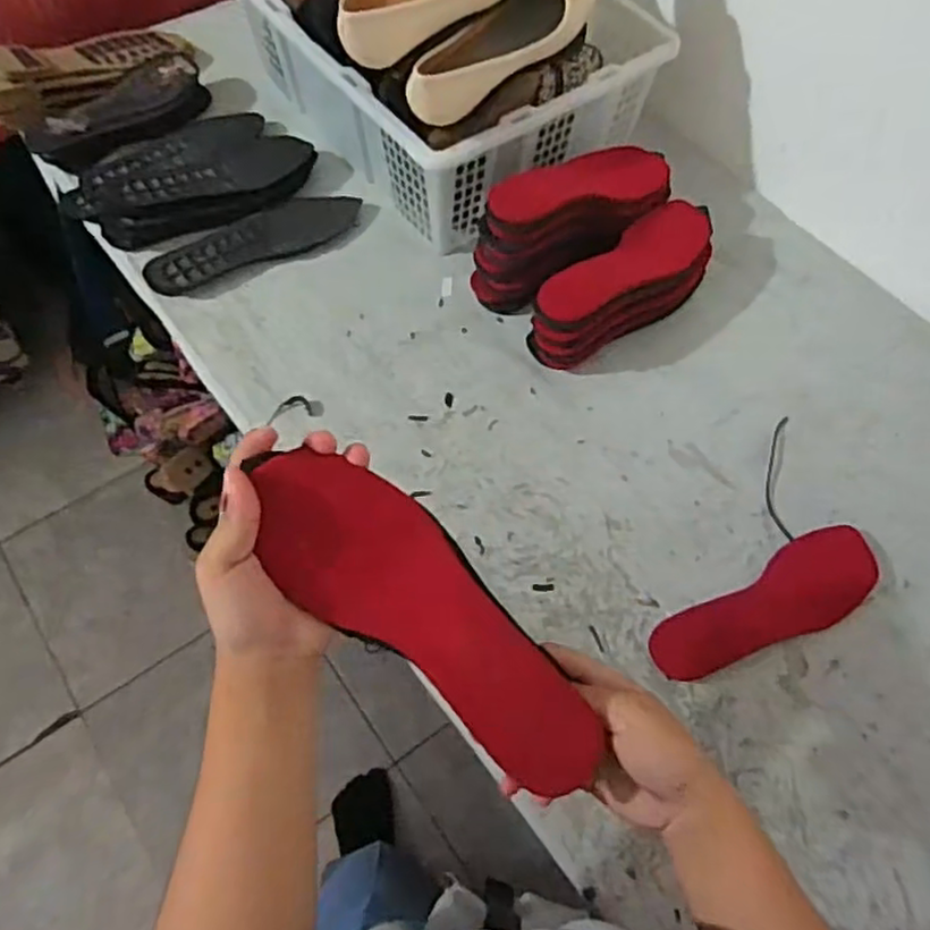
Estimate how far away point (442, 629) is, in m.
0.394
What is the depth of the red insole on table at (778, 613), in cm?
67.3
